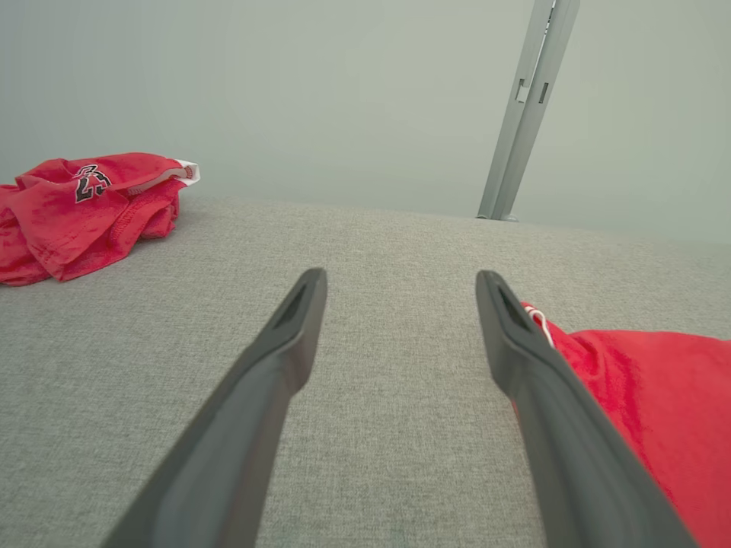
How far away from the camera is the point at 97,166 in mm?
335

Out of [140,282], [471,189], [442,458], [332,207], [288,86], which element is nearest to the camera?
[442,458]

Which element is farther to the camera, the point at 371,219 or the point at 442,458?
the point at 371,219

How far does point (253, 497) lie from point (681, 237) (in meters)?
1.03

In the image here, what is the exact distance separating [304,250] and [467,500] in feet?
0.77

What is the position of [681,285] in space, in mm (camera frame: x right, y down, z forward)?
(319, 12, 350)

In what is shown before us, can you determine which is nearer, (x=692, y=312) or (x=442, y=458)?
(x=442, y=458)

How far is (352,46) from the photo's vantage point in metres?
0.59

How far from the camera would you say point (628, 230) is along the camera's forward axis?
30.57 inches

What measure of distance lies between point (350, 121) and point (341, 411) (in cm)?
57.7

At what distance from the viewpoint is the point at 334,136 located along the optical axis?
68.0cm

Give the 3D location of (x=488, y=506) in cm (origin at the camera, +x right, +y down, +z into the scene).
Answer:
(6.0, 11.4, 17.8)

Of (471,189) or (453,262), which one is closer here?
(453,262)

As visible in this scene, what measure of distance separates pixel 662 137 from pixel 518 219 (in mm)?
307

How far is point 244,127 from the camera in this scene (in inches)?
26.62

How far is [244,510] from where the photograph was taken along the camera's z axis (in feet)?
0.20

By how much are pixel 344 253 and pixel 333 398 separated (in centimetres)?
15.4

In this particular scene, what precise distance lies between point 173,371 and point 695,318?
16.25 inches

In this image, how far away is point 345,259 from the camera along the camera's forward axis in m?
0.33

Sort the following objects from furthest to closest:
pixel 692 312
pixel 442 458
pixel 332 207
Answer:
pixel 332 207, pixel 692 312, pixel 442 458

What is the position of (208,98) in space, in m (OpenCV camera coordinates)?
(-0.277, -0.311, 0.649)

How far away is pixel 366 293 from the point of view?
0.970ft

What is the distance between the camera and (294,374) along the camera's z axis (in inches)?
3.19
